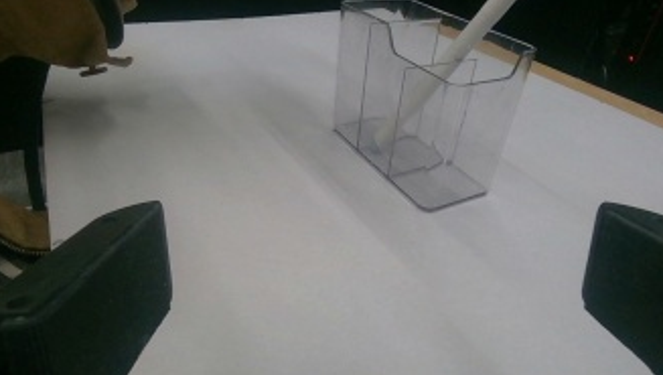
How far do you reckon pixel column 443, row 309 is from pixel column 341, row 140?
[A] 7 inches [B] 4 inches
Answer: [A] 7 inches
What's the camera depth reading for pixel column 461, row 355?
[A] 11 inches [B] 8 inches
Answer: [B] 8 inches
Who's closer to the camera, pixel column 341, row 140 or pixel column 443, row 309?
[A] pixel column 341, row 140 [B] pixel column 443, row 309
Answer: [B] pixel column 443, row 309
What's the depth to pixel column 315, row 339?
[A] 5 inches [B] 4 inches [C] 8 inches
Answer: [C] 8 inches
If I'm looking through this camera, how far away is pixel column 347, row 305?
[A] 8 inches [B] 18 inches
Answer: [A] 8 inches
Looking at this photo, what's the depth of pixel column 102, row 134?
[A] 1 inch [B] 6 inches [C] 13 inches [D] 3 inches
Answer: [C] 13 inches
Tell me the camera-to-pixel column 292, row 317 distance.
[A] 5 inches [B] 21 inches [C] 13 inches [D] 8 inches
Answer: [D] 8 inches
